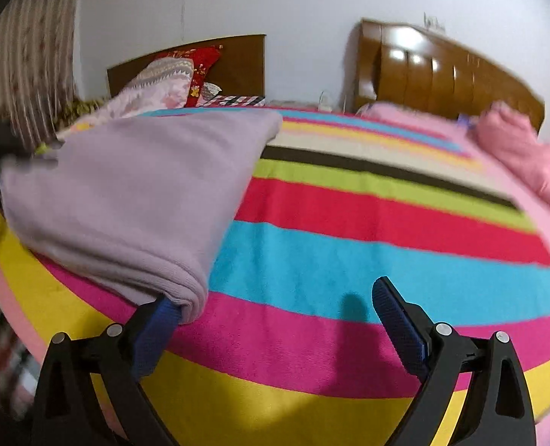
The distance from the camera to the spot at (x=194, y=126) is 22 centimetres.
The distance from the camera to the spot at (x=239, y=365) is 9 centimetres.
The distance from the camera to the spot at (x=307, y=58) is 127 centimetres.
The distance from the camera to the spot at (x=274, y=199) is 20 centimetres.
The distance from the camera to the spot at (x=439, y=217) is 19 centimetres.
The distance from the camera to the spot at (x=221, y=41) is 123 centimetres.
